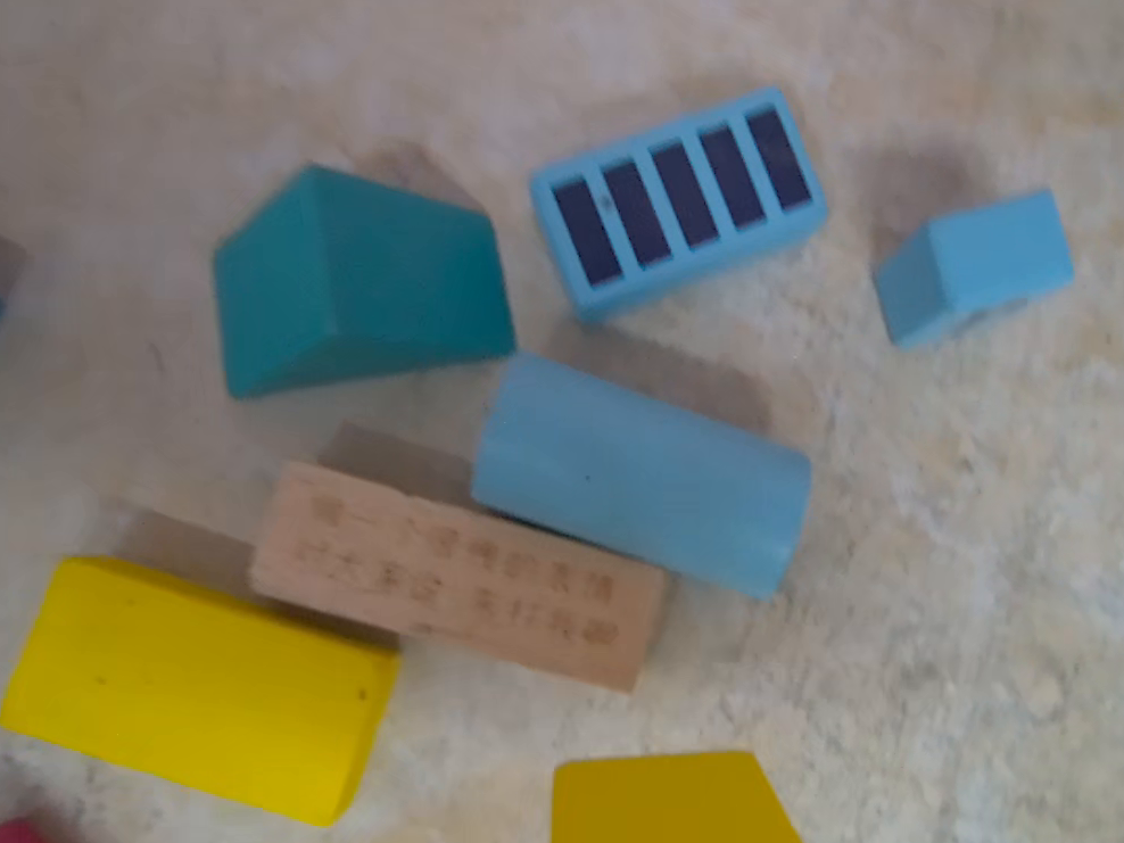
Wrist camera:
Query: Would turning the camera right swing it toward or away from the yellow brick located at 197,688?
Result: away from
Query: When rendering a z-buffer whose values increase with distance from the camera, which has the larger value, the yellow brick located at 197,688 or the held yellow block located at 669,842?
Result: the yellow brick
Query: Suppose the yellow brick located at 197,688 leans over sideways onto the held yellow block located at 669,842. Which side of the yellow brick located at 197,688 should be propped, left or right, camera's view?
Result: right
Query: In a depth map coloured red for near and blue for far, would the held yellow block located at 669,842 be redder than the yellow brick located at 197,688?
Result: yes
